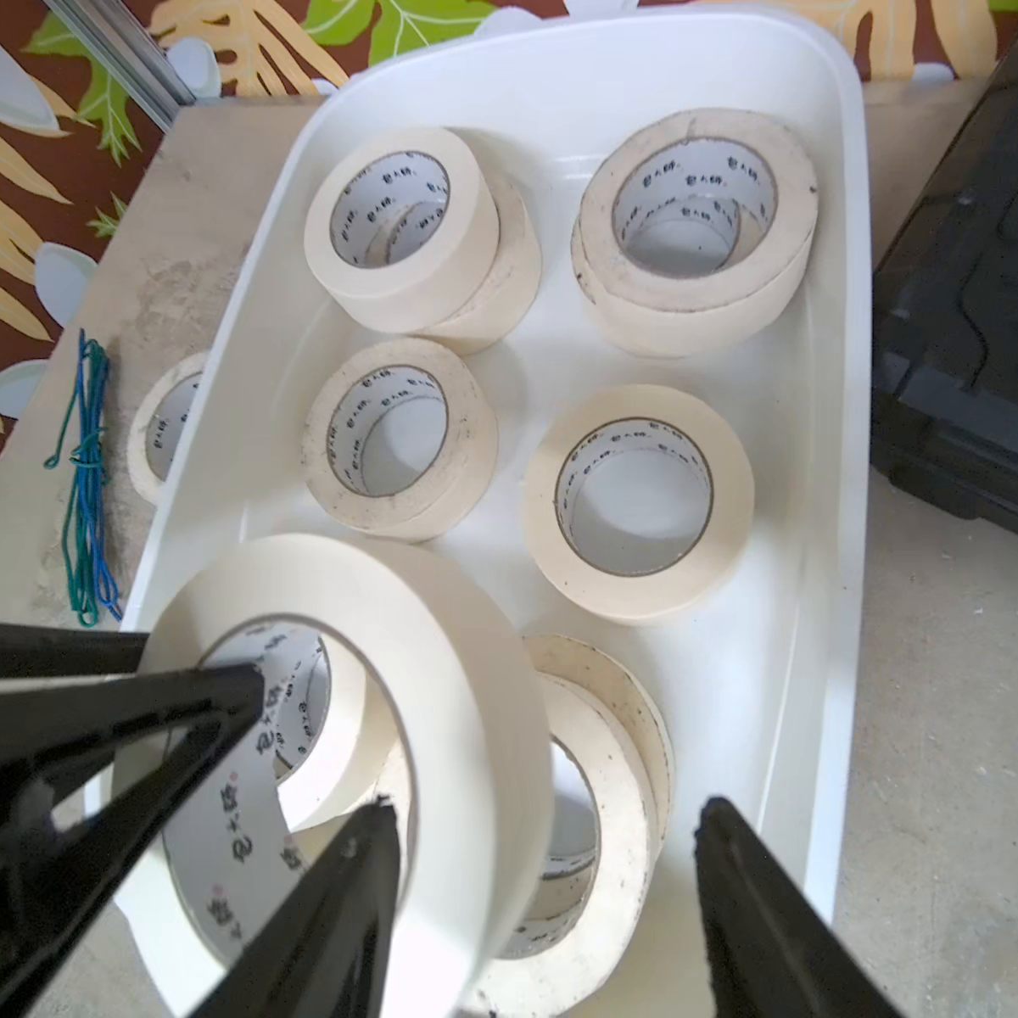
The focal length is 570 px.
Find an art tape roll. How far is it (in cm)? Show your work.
Position in the image: (629, 418)
Edges: (638, 385), (638, 623)
Span in the image = 623 - 385 = 238 px
Actual span: about 11.8 cm
Distance from the camera = focal length * actual span / span in the image = 570 * 11.8 / 238 = 28.3 cm
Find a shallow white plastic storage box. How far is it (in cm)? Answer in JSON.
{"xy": [545, 97], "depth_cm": 35.9}
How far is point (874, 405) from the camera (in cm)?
25.2
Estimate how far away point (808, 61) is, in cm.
28.4
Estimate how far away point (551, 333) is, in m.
0.376
